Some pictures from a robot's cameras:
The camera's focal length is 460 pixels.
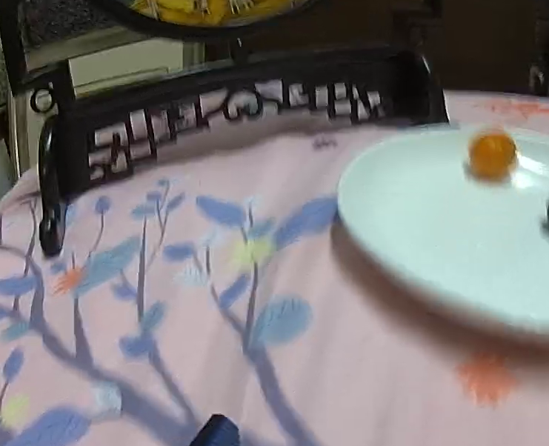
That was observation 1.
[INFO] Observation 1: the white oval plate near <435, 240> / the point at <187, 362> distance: 16.9 centimetres.
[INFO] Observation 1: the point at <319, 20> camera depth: 105.3 centimetres.
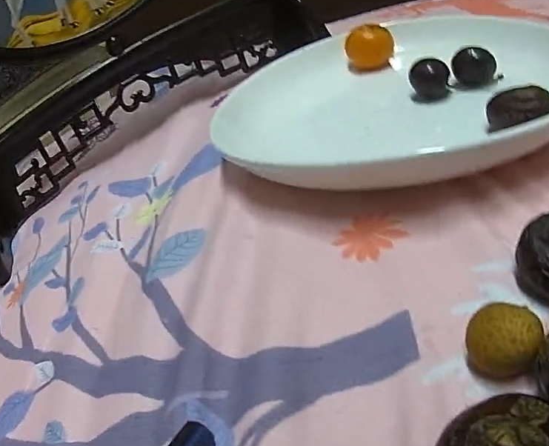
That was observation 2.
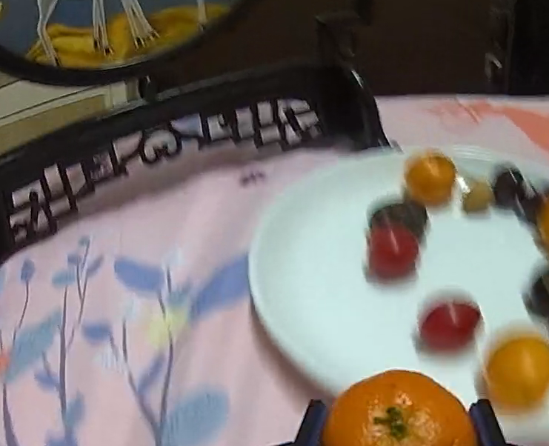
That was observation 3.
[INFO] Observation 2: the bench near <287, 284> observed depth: 19.7 centimetres.
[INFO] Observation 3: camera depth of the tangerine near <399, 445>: 8.8 centimetres.
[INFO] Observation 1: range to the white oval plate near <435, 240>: 27.8 centimetres.
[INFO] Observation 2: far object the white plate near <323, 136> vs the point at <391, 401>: The white plate near <323, 136>.
